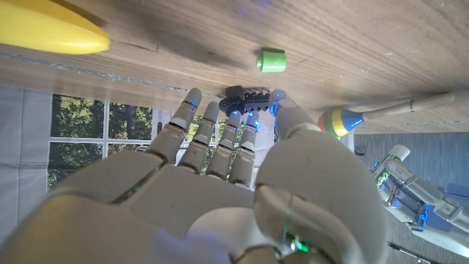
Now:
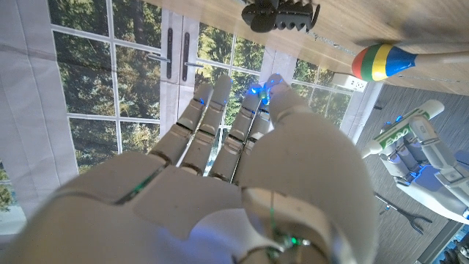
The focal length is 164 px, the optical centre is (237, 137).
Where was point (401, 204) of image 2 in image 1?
[432, 255]
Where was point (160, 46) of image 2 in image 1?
[150, 138]
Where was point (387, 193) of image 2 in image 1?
[410, 244]
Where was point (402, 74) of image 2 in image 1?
[363, 125]
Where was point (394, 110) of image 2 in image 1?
[375, 153]
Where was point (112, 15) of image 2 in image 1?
[108, 120]
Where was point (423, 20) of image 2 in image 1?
[353, 92]
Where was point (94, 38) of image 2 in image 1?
[88, 142]
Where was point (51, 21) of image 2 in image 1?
[51, 135]
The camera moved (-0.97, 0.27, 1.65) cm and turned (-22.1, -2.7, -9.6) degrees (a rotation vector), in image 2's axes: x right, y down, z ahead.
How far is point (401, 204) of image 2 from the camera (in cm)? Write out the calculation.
Same point in image 1: (432, 255)
Lens distortion: small, but non-square pixels can throw off triangulation
Depth by eye ≈ 143.3 cm
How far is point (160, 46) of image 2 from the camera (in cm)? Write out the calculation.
Same point in image 1: (150, 138)
Lens distortion: small, but non-square pixels can throw off triangulation
Depth by eye ≈ 45.8 cm
